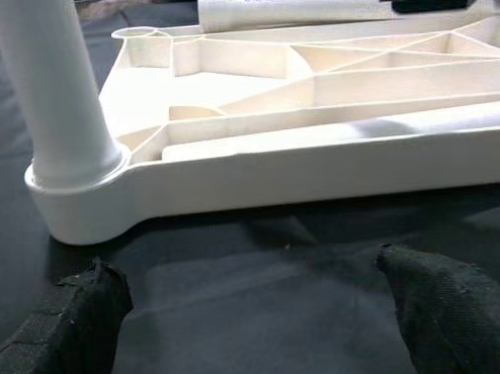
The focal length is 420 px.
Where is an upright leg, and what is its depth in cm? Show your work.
Position in the image: (54, 97)
Endpoints: (15, 91), (91, 69)
Size in pixels = √((91 - 15)² + (91 - 69)²) = 79 px
Real size ≈ 3.2 cm
Depth = focal length · real size / size in pixels = 420 · 3.2 / 79 = 17.0 cm
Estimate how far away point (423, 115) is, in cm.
23.1
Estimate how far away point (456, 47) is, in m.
0.367
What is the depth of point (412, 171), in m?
0.216
